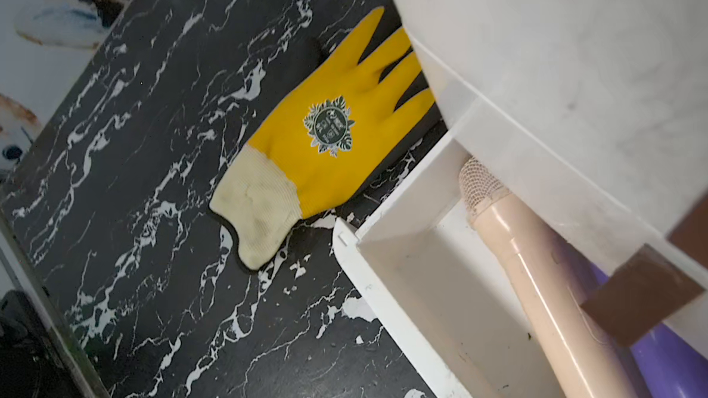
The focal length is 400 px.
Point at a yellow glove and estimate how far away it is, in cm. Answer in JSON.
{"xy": [332, 131], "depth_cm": 31.1}
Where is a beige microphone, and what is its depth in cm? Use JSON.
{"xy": [550, 273], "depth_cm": 21.5}
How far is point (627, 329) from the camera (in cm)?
13.7
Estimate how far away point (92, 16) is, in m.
0.51
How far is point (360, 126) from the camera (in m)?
0.30
